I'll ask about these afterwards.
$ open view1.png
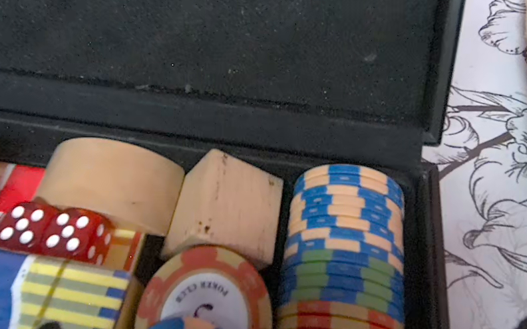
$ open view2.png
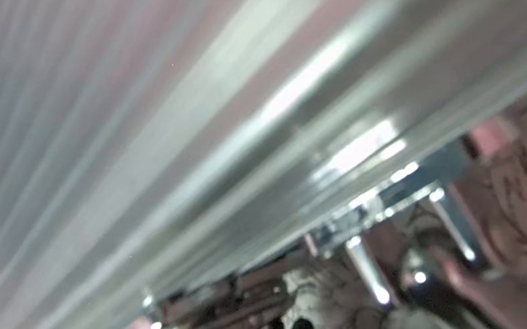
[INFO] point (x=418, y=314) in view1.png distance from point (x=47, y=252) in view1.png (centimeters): 12
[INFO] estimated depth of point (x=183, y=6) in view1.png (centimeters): 17
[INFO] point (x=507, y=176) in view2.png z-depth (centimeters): 7
